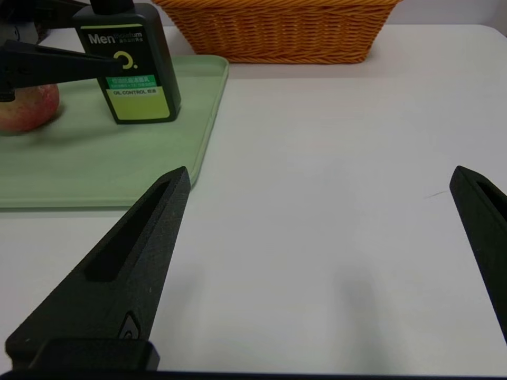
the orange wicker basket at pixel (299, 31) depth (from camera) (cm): 40.5
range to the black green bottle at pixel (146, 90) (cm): 31.5
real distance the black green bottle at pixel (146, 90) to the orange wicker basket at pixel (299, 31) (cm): 19.5
